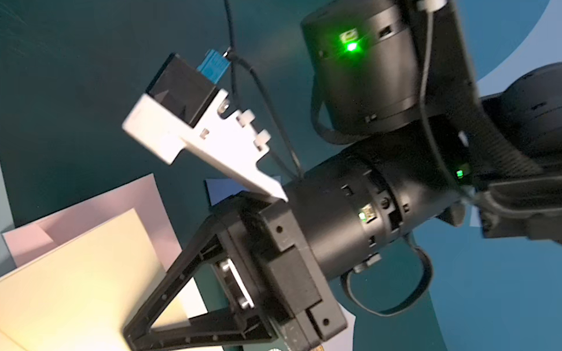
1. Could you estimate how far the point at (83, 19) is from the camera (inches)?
Looks like 9.9 in.
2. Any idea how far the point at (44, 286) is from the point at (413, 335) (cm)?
Roughly 52.1 cm.
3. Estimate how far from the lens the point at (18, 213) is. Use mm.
The camera is 189 mm from the point at (18, 213).
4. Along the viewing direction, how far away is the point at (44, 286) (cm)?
Approximately 18.7 cm.
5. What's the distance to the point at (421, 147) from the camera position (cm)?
I'd estimate 20.3 cm.
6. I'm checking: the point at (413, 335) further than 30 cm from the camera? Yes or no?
yes
